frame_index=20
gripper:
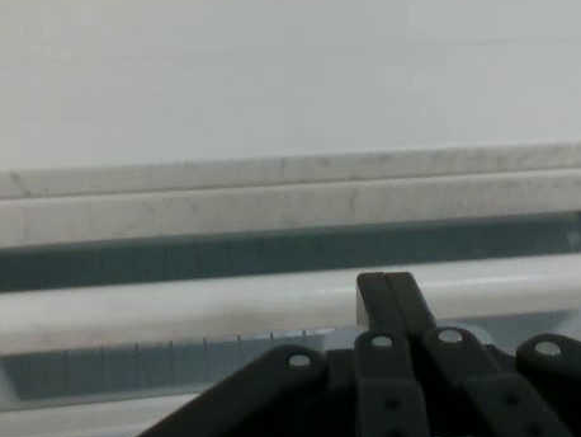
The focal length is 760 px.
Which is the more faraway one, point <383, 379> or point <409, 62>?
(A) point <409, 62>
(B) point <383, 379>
A
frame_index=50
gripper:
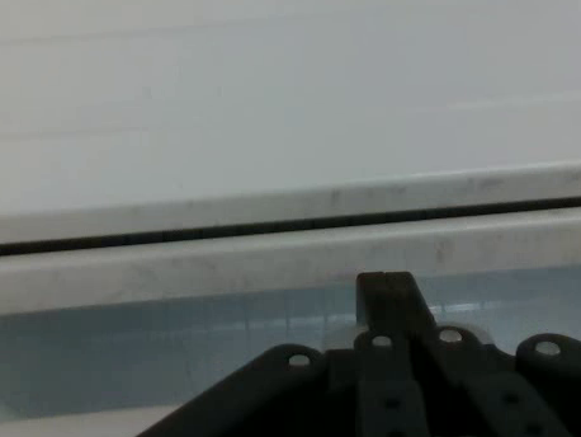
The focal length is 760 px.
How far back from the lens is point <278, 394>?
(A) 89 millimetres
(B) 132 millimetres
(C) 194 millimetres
B
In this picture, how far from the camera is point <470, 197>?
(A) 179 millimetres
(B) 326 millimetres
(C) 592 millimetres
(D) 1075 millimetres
A
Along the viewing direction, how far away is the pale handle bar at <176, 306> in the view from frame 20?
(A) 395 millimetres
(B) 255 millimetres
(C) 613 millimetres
B
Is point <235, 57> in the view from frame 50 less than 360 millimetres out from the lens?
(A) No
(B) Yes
B
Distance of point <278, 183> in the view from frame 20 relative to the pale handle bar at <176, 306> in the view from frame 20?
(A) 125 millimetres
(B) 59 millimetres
B
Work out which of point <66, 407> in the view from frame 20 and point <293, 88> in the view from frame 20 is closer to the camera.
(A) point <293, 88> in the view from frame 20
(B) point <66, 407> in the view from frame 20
A
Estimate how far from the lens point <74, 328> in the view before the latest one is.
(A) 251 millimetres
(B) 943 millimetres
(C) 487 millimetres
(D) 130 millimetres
A
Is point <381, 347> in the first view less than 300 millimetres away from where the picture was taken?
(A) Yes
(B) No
A
